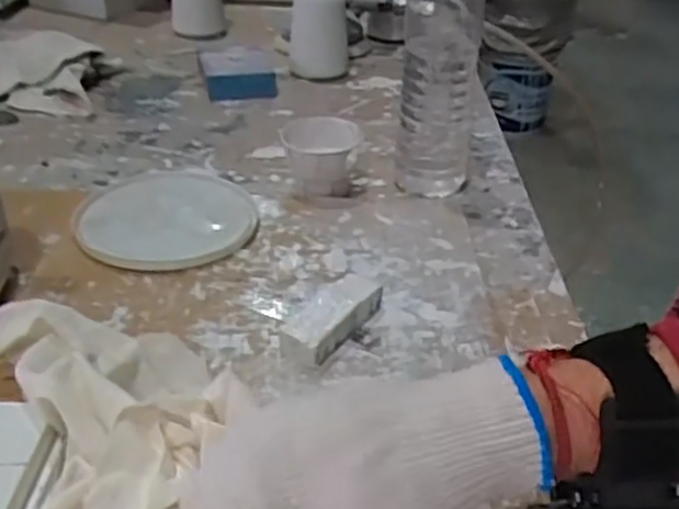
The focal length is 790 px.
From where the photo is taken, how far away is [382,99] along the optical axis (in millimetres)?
819

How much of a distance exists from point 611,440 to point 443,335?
20.9 cm

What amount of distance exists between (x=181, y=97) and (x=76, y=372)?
0.48 metres

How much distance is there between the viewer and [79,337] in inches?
16.05

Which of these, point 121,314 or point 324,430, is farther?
point 121,314

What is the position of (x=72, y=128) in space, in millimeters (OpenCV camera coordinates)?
(-241, -114, 727)

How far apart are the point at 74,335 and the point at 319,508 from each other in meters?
0.20

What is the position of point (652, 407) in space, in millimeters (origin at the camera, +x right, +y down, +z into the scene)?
(106, 52, 265)

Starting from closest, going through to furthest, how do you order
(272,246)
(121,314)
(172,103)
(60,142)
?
1. (121,314)
2. (272,246)
3. (60,142)
4. (172,103)

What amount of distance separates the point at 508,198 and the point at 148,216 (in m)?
0.28

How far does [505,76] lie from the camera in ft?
8.32

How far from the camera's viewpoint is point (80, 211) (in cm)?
57.3

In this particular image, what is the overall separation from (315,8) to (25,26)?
35.3cm

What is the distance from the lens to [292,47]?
0.91 metres

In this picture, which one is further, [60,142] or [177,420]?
[60,142]

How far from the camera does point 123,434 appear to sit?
0.33m

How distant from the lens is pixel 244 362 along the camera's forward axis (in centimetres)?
44.5

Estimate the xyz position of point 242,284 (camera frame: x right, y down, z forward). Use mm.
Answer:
(-62, 19, 511)

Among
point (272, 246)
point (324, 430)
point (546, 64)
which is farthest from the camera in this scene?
point (546, 64)

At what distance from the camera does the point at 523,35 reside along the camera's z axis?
248.3 centimetres

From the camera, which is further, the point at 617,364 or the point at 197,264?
the point at 197,264

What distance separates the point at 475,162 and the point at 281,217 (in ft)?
0.65

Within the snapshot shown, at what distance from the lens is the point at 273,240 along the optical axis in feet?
1.83
